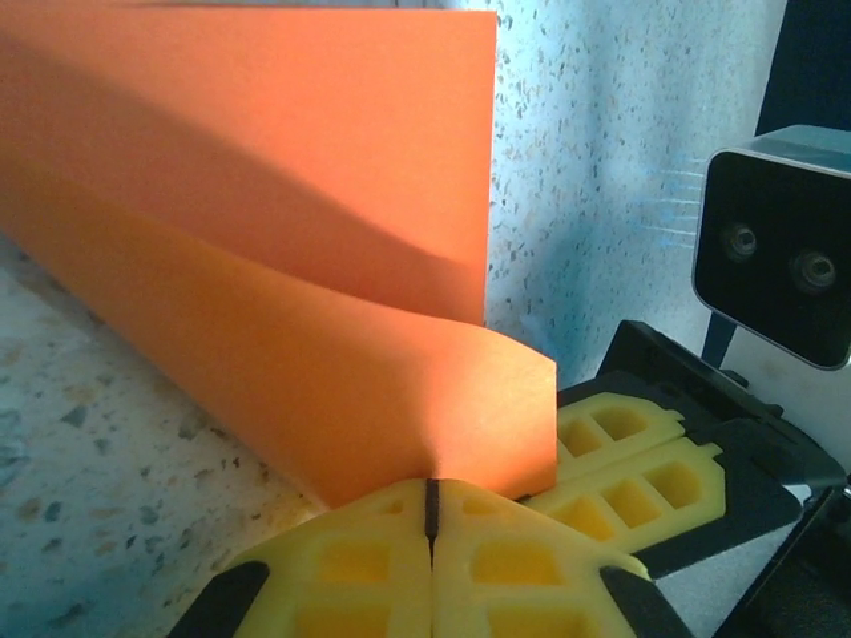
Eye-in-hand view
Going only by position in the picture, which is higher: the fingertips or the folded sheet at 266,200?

the folded sheet at 266,200

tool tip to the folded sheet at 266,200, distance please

61 millimeters

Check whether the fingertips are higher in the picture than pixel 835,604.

yes

